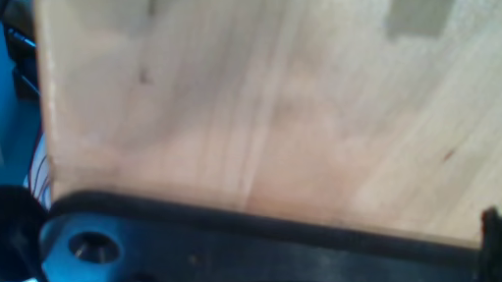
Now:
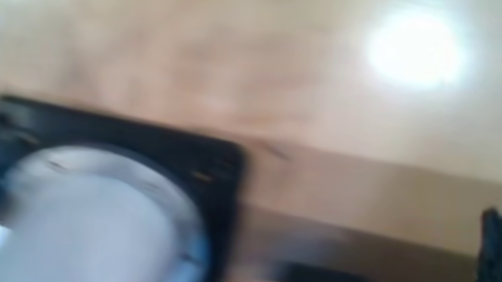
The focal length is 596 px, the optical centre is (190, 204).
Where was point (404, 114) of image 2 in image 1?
out of view
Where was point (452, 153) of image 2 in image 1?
out of view
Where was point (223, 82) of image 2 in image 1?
out of view
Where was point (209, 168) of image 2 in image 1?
out of view
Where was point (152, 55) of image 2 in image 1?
out of view
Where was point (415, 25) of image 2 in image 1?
out of view
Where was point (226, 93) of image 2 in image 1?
out of view
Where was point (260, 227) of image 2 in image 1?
out of view
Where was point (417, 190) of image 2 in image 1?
out of view
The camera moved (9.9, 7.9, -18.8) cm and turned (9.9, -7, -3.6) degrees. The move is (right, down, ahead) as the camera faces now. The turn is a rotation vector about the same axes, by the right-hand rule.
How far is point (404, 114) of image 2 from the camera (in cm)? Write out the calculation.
Match in image 1: out of view, so can't triangulate
Depth ≈ 27.8 cm
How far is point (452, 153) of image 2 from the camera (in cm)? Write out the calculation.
Match in image 1: out of view, so can't triangulate
Depth ≈ 28.5 cm
